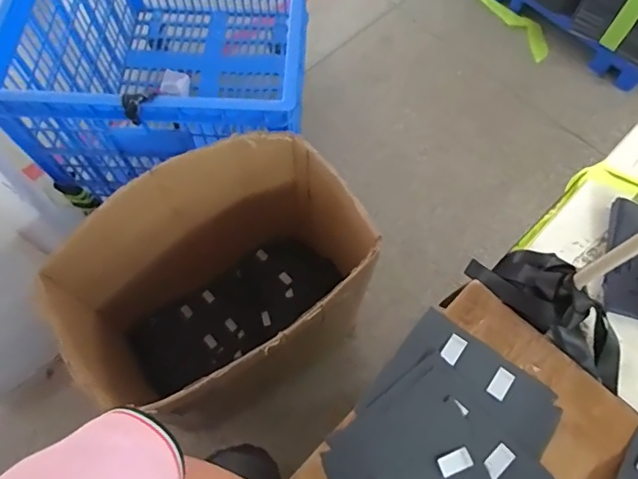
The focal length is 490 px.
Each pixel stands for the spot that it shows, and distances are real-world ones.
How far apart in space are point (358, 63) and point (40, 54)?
1135 mm

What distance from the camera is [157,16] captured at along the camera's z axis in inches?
75.85

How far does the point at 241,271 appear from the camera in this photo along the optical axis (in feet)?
4.743

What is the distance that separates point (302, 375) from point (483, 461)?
91.1 centimetres

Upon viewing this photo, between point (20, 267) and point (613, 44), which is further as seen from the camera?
point (613, 44)

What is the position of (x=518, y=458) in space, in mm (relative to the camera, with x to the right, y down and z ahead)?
(229, 251, 559)

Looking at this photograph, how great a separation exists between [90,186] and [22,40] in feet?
1.373

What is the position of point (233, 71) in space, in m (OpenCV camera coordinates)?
(-0.300, -0.595, 1.749)

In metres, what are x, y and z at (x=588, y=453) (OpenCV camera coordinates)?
(0.318, 0.253, 0.572)

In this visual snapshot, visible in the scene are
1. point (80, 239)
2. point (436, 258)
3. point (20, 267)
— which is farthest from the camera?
point (436, 258)

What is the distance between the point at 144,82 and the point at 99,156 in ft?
2.048

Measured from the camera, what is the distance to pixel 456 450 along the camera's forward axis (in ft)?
1.840

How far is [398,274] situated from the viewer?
1.558 meters

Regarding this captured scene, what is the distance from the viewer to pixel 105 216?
933mm

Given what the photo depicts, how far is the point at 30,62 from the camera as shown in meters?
1.222

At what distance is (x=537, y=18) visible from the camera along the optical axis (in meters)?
2.038

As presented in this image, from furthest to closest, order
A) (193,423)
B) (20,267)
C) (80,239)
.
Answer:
(193,423) > (20,267) > (80,239)

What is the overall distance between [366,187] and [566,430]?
3.916 feet

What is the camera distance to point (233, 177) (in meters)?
1.039

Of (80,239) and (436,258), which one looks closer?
(80,239)

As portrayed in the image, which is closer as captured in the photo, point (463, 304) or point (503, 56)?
point (463, 304)

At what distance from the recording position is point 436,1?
2.044 metres

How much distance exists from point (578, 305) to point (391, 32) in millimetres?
1700
